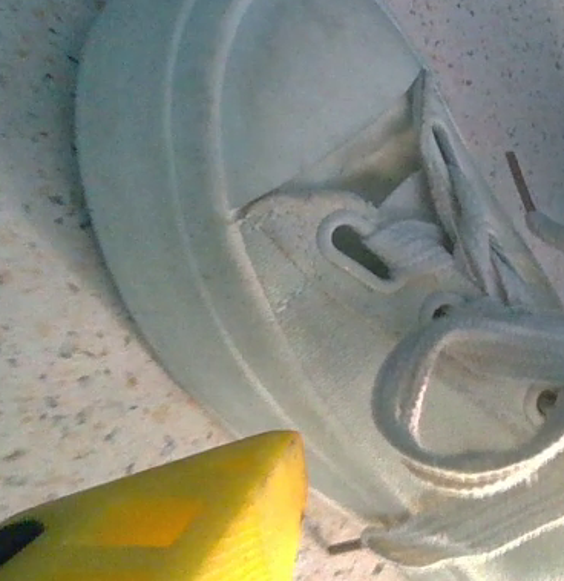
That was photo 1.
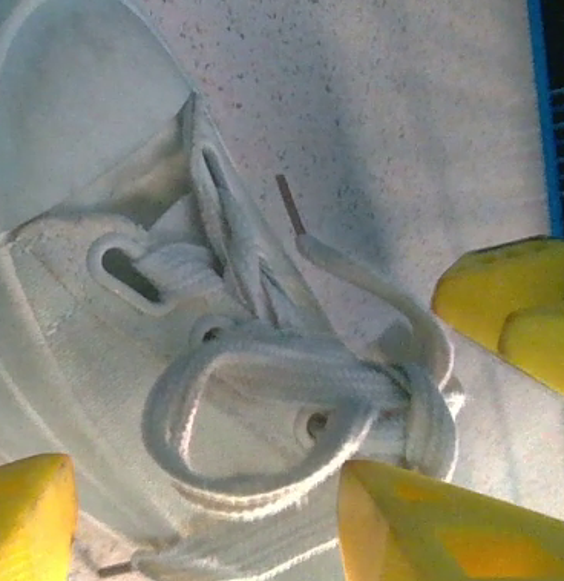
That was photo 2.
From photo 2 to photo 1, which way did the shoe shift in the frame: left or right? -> Right
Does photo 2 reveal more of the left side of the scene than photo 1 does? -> No
